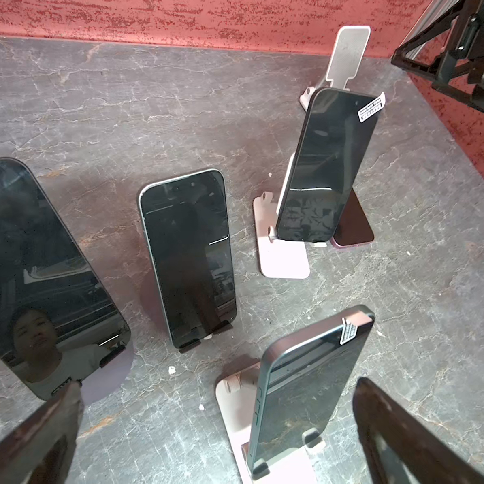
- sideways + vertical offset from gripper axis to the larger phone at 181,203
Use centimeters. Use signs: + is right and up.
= [-3, 2]
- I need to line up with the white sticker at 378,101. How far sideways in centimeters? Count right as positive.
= 15
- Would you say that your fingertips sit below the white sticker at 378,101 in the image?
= yes
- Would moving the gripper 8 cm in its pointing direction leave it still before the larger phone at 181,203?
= yes
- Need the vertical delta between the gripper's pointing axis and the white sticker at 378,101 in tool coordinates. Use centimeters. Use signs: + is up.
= 8
